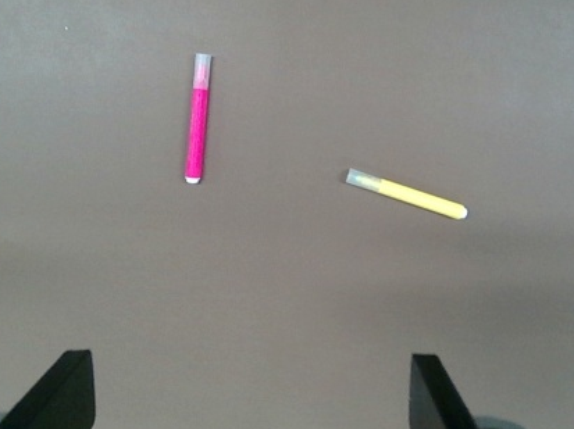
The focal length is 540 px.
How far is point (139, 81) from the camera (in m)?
0.555
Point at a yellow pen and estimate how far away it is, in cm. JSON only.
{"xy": [360, 179], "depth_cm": 56.6}
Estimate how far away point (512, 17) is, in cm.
55.1
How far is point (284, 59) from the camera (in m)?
0.554
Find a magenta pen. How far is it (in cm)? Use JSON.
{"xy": [202, 59], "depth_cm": 54.6}
